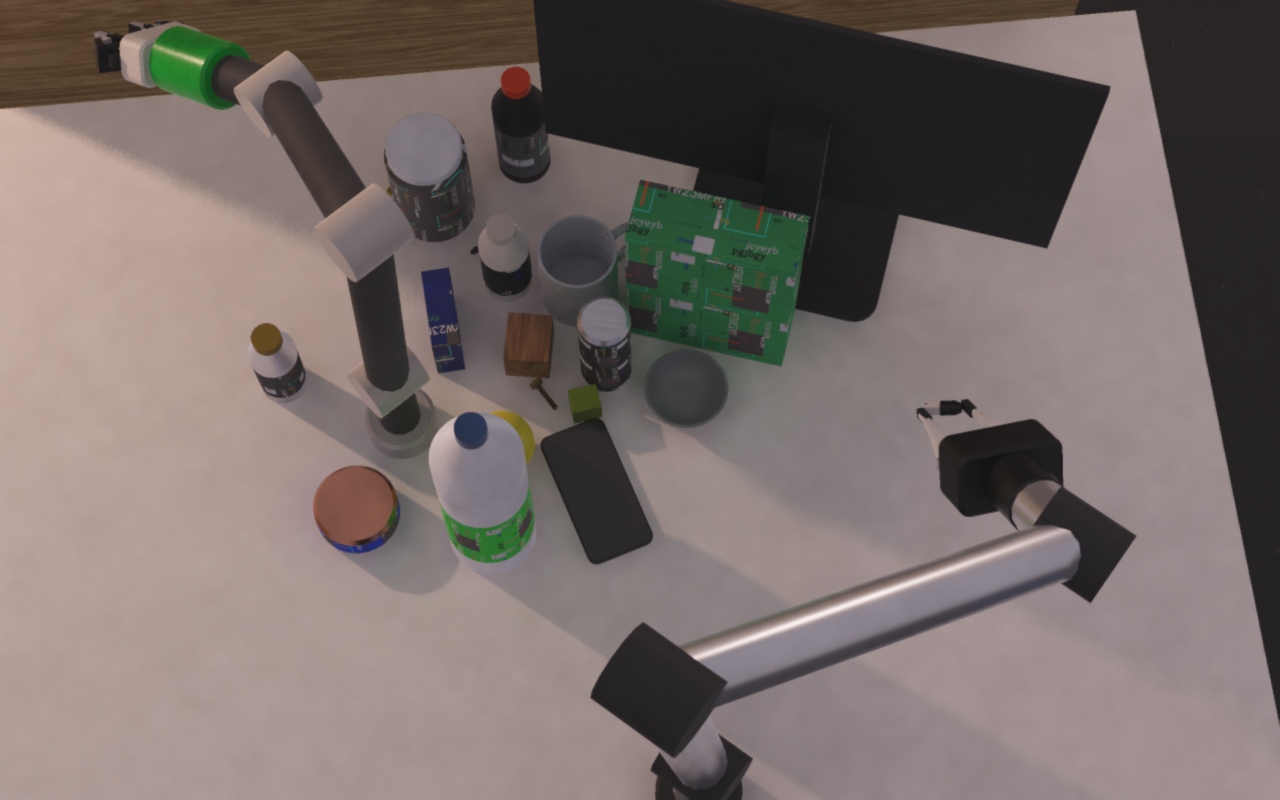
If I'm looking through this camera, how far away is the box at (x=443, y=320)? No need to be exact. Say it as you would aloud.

two hundred twenty-seven centimetres

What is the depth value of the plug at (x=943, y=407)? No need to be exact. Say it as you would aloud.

two hundred centimetres

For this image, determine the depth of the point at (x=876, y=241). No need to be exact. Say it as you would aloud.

two hundred thirty-seven centimetres

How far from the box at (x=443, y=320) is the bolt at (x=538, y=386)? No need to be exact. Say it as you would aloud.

twelve centimetres

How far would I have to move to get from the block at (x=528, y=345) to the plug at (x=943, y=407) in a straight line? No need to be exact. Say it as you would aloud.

forty-nine centimetres

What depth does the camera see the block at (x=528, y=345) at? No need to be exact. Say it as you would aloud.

two hundred twenty-nine centimetres

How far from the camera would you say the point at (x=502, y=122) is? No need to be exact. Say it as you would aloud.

two hundred twenty-nine centimetres

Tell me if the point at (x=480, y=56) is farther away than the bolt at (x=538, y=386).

yes

